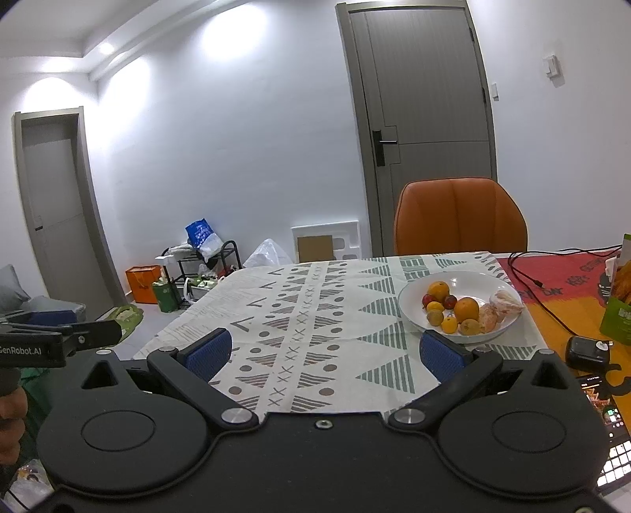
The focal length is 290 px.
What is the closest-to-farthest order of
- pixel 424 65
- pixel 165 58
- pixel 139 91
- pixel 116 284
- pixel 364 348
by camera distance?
1. pixel 364 348
2. pixel 424 65
3. pixel 165 58
4. pixel 139 91
5. pixel 116 284

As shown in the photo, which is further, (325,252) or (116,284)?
(116,284)

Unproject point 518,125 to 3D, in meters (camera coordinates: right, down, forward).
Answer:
(1.015, -0.710, 1.167)

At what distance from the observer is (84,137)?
1867 millimetres

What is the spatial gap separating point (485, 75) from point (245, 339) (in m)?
1.979

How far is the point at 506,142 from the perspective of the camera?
1378 mm

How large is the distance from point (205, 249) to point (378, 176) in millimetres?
1281

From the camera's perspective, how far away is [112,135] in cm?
203.9

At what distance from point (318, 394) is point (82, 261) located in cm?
283.1

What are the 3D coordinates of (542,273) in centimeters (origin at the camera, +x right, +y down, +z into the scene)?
(48.4, 2.7, 52.3)

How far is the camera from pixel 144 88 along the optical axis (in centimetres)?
183.0

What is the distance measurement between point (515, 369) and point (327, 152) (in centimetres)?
188.7

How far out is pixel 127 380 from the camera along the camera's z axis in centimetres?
6.2

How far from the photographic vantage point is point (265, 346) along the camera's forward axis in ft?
1.492

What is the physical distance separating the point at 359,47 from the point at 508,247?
1.527 meters

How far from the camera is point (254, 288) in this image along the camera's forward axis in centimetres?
67.7

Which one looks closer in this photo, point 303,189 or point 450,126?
point 450,126

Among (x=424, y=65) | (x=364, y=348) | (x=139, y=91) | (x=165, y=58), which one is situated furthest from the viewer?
(x=139, y=91)

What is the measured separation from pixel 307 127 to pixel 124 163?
5.701 ft

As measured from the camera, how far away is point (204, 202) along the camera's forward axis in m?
2.102

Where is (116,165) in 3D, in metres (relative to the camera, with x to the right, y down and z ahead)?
(-1.932, -0.892, 2.144)

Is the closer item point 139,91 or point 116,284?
point 139,91

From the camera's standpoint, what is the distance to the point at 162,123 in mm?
1928
